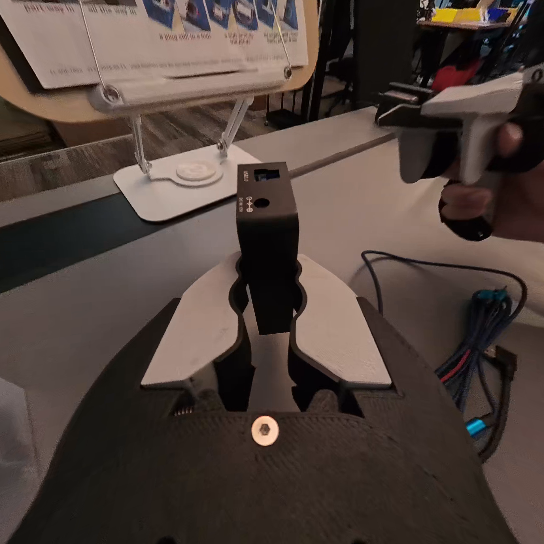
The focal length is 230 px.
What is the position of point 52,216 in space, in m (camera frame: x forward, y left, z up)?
(0.299, 0.287, 0.073)

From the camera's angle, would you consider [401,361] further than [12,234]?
No

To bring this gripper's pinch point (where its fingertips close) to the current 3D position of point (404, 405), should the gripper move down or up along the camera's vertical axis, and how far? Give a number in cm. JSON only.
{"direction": "down", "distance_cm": 4.3}

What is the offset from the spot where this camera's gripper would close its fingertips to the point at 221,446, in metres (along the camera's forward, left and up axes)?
(-0.096, 0.010, -0.045)

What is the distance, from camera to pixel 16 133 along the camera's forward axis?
5.964 ft

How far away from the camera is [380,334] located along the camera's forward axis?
77mm

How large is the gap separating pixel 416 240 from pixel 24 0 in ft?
1.35

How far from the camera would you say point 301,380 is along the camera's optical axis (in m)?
0.07

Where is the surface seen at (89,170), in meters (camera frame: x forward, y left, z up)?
(1.754, 1.401, 0.778)

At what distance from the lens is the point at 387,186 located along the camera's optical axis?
1.254ft

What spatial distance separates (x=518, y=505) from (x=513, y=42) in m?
6.21

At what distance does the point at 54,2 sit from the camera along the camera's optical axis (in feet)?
0.53

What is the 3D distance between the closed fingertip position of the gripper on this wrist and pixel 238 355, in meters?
0.08

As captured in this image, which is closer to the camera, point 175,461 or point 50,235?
point 175,461

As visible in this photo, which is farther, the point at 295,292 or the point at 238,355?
the point at 295,292

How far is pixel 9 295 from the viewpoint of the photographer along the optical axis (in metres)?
0.22

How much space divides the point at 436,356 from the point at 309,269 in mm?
173

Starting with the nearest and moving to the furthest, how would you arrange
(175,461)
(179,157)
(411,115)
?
(175,461)
(411,115)
(179,157)

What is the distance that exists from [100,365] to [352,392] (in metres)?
0.21

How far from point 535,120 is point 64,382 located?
0.38 meters

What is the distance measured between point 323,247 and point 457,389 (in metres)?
0.18

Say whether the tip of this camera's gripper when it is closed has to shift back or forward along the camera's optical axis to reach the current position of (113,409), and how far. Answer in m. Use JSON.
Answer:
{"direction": "back", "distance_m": 0.087}

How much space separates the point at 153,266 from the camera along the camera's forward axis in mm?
252

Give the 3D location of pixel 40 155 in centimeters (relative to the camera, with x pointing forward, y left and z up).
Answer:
(188.2, 190.5, 96.1)

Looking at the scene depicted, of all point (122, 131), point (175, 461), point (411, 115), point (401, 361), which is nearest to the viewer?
point (175, 461)

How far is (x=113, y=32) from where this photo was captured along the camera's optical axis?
0.599 feet

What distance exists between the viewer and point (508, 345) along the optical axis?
21.0cm
